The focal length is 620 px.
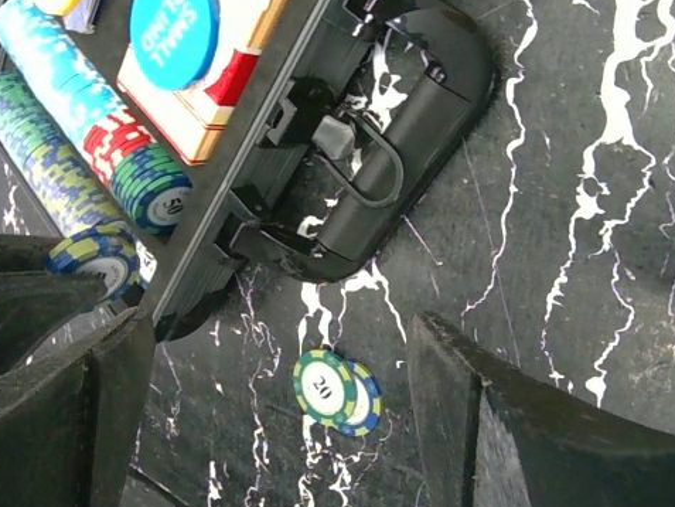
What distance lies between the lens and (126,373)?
13.0cm

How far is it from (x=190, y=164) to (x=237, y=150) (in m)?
0.024

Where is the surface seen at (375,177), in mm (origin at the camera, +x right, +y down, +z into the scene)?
(16, -32, 257)

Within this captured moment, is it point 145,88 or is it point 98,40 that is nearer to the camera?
point 145,88

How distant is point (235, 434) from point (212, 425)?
2.0 cm

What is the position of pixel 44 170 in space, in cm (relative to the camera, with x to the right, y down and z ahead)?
(-16.4, -4.6, 33.4)

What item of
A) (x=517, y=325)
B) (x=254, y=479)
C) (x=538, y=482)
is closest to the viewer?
(x=538, y=482)

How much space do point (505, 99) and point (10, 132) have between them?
10.97 inches

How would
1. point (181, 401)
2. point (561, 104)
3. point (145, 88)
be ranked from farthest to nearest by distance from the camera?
point (181, 401) → point (145, 88) → point (561, 104)

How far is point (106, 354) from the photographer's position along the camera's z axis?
115mm

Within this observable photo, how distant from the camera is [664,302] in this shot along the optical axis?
0.728 feet

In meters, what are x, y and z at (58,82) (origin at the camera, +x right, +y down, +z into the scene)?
(-0.145, -0.089, 0.310)

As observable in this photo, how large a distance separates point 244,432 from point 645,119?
26.9 cm

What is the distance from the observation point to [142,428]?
43.0cm

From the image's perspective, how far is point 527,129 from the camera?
24.1 cm

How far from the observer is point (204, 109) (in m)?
0.260

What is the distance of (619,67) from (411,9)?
7.6 centimetres

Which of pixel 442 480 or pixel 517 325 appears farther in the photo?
pixel 517 325

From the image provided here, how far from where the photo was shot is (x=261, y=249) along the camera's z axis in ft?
0.928

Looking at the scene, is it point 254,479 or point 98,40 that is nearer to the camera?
point 98,40

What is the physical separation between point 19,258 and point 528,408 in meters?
0.194

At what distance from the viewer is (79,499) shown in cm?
10.2

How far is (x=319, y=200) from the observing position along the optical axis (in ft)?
1.006
